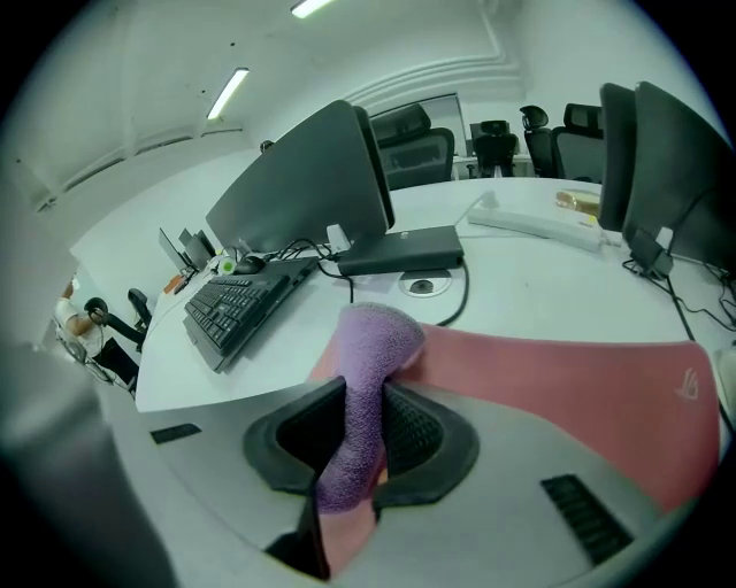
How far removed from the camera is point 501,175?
1501 mm

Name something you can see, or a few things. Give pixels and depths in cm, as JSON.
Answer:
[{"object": "cloth", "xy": [370, 355], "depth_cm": 9.4}]

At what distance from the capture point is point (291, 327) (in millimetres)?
222

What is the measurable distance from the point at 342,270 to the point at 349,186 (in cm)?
14.6

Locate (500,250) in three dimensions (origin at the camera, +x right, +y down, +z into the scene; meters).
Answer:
(0.193, -0.059, 0.210)

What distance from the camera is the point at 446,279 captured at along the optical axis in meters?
0.201

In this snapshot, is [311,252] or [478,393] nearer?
[478,393]

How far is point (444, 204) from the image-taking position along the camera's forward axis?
16.70 inches

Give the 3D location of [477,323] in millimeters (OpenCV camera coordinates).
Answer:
(103, 29, 144)

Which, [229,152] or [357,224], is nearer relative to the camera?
[357,224]

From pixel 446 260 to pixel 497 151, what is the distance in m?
2.334

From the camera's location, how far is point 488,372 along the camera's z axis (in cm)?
10.6

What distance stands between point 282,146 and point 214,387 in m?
0.414

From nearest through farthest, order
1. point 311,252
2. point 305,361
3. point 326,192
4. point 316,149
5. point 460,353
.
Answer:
1. point 460,353
2. point 305,361
3. point 316,149
4. point 326,192
5. point 311,252

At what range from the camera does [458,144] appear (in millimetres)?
2084

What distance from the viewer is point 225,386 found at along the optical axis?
6.69 inches

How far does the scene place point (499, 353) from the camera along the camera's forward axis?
113 millimetres

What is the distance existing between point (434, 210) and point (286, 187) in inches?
13.93
